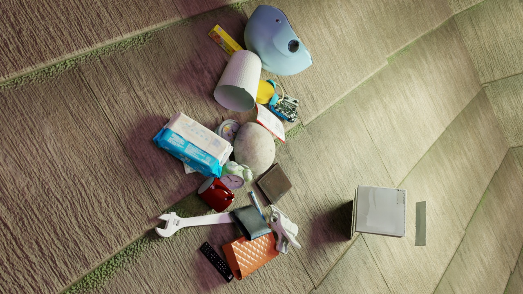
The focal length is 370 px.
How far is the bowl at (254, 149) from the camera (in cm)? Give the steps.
Opposite edges: (254, 122), (254, 177)
Physical size: about 17.3 cm
Apparent size = 177 - 122 = 55 px
Depth = focal length * physical size / apparent size = 370 * 17.3 / 55 = 116.4 cm
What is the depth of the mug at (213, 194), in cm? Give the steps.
Opposite edges: (203, 182), (228, 206)
Physical size: about 10.1 cm
Apparent size = sqrt((228 - 203)^2 + (206 - 182)^2) = 35 px
Depth = focal length * physical size / apparent size = 370 * 10.1 / 35 = 106.8 cm
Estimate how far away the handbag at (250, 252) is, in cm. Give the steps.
Opposite edges: (228, 264), (275, 240)
Physical size: about 16.0 cm
Apparent size = sqrt((275 - 228)^2 + (264 - 240)^2) = 53 px
Depth = focal length * physical size / apparent size = 370 * 16.0 / 53 = 111.7 cm
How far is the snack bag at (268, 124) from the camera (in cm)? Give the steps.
Opposite edges: (256, 102), (284, 143)
Physical size: about 16.6 cm
Apparent size = sqrt((284 - 256)^2 + (143 - 102)^2) = 50 px
Depth = focal length * physical size / apparent size = 370 * 16.6 / 50 = 122.8 cm
